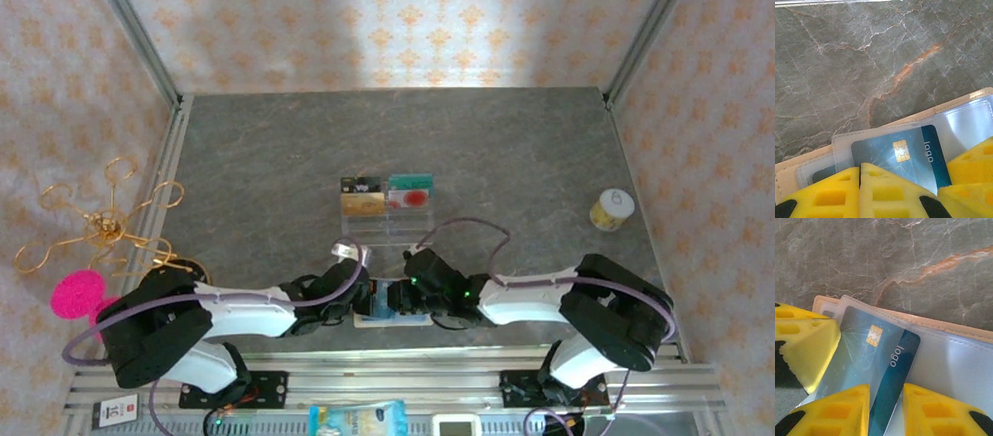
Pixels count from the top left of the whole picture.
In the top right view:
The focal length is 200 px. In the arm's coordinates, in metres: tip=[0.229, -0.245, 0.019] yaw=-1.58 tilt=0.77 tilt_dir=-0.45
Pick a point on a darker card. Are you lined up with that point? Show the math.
Darker card: pixel (822, 174)
Going straight down, the gripper lands at: (855, 172)
Error right in the image: about -0.018 m
Error up in the image: about 0.001 m
Image right, in the arm's axes = (cos(yaw), sin(yaw)) = (cos(-1.58), sin(-1.58)) = (-0.009, -1.000)
Image up, in the arm's axes = (-sin(yaw), cos(yaw)) = (1.000, -0.009)
Move = error right * image right + error up * image up = -0.018 * (-0.009, -1.000) + 0.001 * (1.000, -0.009) = (0.001, 0.018) m
New position = tip + move = (0.229, -0.245) + (0.001, 0.018) = (0.230, -0.227) m
Length of the move = sqrt(0.001^2 + 0.018^2) = 0.018 m
Lined up (within 0.02 m)? 0.018 < 0.02, so yes
